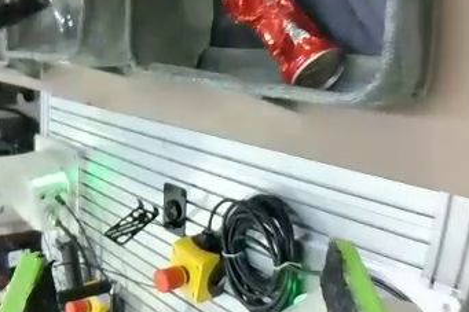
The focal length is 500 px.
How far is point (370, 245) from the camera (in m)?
0.535
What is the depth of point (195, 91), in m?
0.554
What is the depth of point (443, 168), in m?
0.337
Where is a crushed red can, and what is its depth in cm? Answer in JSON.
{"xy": [310, 61], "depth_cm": 36.1}
